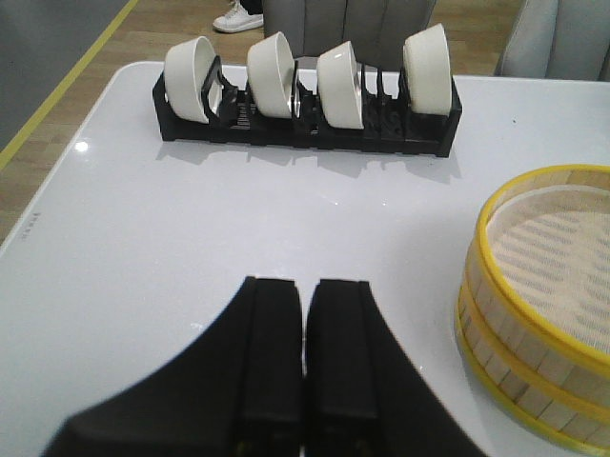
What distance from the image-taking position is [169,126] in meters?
0.647

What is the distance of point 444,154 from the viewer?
0.648 metres

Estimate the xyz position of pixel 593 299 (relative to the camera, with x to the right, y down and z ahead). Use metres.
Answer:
(0.228, 0.073, 0.375)

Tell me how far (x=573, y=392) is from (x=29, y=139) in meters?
2.179

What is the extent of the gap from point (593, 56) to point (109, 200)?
3.025 ft

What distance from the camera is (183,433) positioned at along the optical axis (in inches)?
2.51

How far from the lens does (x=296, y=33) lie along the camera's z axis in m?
1.400

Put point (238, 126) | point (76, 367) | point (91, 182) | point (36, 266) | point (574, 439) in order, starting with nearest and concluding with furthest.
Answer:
point (574, 439)
point (76, 367)
point (36, 266)
point (91, 182)
point (238, 126)

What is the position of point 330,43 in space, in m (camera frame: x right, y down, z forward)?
(0.074, -0.499, 1.425)

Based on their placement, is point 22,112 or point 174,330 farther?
point 22,112

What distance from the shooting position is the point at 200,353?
0.084 meters

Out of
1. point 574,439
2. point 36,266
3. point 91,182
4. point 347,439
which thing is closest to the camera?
point 347,439

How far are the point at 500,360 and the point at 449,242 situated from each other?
17.7 cm

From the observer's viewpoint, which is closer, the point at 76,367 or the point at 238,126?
the point at 76,367

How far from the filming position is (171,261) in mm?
512

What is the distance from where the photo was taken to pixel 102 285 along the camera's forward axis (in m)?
0.487

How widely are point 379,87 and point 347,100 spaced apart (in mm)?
136

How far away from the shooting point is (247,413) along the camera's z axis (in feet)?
0.239

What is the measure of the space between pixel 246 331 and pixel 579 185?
0.446 m

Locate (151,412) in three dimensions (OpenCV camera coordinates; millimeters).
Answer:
(-22, 29, 67)

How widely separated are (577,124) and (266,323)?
0.766 meters

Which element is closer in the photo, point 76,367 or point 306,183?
point 76,367

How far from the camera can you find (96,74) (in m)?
2.365
